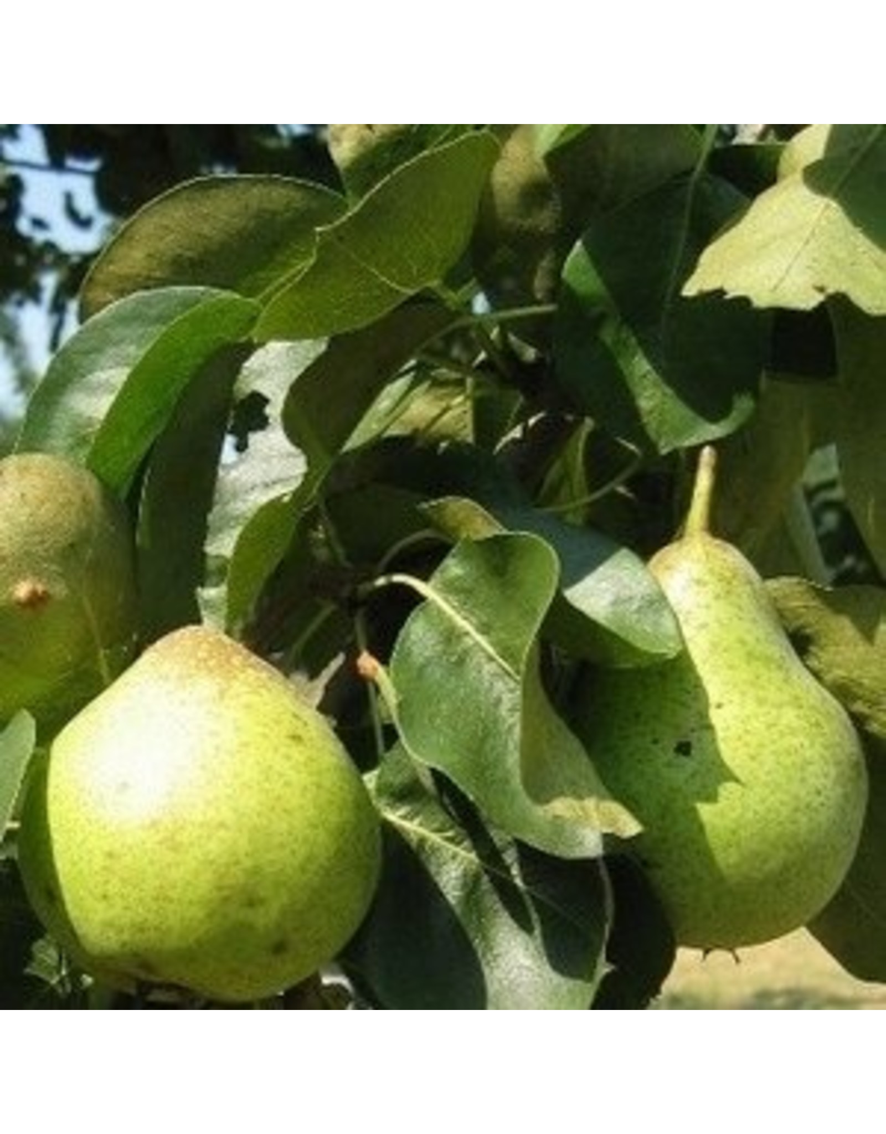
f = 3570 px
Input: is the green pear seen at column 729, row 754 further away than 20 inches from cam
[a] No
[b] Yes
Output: b
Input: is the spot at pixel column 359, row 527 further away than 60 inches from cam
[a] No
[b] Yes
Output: a
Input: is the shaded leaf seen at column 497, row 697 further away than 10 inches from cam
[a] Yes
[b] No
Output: a
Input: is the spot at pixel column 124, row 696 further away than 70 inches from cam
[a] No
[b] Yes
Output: a
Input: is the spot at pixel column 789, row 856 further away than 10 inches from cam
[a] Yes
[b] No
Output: a
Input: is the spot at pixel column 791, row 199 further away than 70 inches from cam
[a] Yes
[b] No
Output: b
